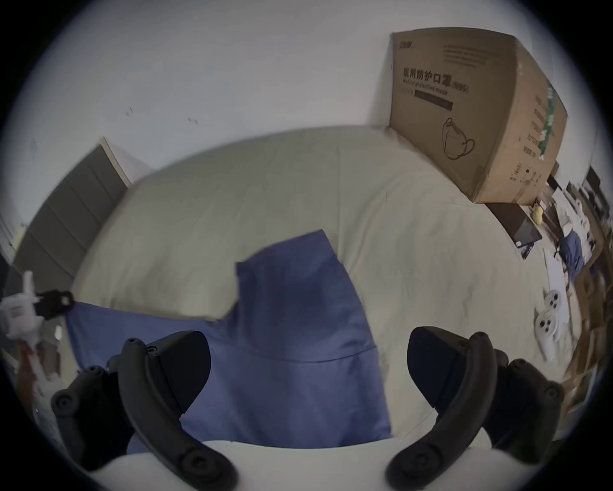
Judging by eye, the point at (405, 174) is 42cm from the camera.
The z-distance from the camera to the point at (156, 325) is 22cm.
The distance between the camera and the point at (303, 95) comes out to 60cm.
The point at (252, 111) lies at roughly 63cm from the camera.
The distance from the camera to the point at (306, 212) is 35cm.
